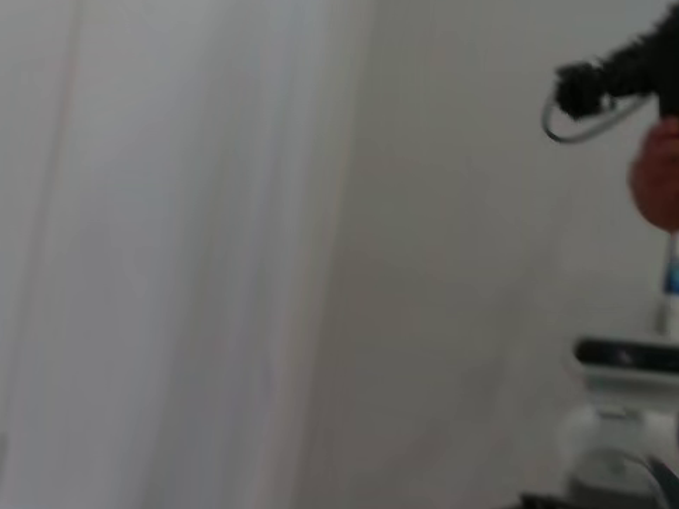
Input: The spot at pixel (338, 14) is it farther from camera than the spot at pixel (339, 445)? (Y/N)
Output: N
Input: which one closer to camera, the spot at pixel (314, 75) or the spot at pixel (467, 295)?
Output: the spot at pixel (314, 75)
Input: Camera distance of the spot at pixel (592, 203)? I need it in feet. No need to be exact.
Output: 6 ft
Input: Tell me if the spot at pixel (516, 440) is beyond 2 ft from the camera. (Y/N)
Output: Y
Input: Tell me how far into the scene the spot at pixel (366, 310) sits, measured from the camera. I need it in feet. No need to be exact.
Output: 6 ft
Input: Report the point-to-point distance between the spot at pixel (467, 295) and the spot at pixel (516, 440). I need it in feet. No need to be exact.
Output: 1 ft
